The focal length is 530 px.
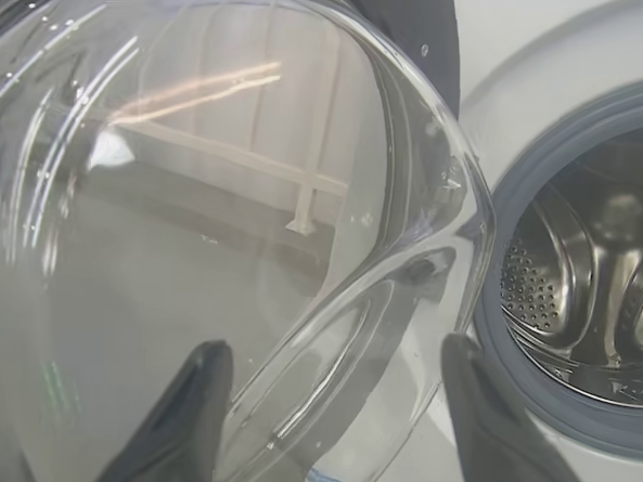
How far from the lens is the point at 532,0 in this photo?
0.382m

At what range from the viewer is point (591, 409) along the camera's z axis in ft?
1.585

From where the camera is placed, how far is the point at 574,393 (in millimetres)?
493

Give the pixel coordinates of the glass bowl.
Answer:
[91, 205]

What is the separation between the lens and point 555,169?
16.57 inches

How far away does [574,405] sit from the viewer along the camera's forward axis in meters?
0.486

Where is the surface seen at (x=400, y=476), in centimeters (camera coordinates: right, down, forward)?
(8.2, 24.2, 53.9)

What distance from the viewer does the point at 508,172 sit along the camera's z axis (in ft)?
1.428

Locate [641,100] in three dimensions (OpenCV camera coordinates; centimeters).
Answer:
(23.8, -10.5, 38.6)

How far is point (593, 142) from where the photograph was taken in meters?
0.404

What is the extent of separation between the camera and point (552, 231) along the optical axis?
2.042ft
